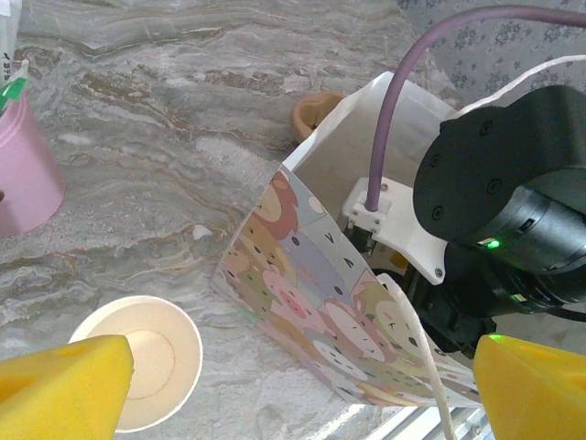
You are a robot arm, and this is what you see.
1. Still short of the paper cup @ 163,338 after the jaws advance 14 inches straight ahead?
No.
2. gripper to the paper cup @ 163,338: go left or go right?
Left.
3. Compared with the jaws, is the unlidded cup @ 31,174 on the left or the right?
Left.
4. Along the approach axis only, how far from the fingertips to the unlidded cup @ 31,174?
About 22.2 centimeters.
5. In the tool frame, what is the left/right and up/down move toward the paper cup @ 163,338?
13.4 centimeters left, 18.1 centimeters down.
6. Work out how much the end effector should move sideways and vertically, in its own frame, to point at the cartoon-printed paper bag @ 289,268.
0.8 centimeters left, 5.9 centimeters down.
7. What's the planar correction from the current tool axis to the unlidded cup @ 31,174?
23.4 centimeters left, 2.5 centimeters down.
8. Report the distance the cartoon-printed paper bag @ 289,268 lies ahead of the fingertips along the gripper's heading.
About 13.2 centimeters.
